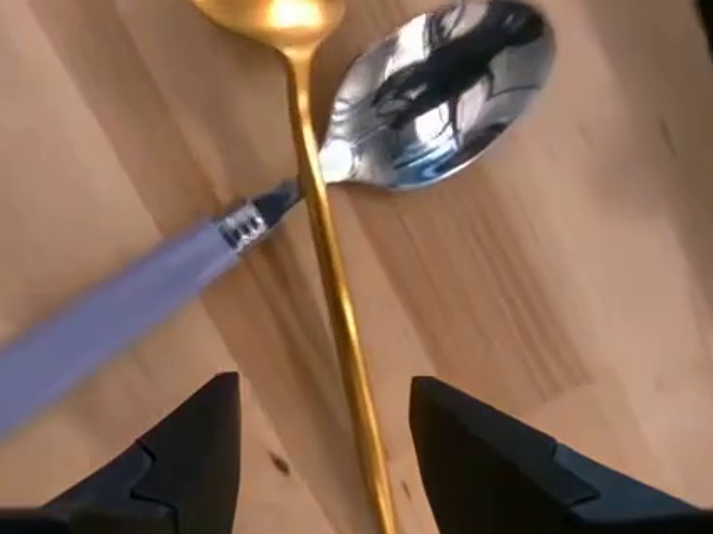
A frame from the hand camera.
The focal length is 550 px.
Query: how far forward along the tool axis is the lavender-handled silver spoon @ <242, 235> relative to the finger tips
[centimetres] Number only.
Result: 2.8
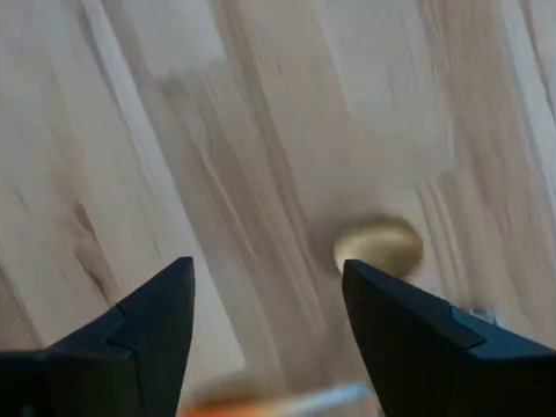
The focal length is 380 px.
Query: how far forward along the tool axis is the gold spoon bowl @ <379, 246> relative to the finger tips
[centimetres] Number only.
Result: 6.7
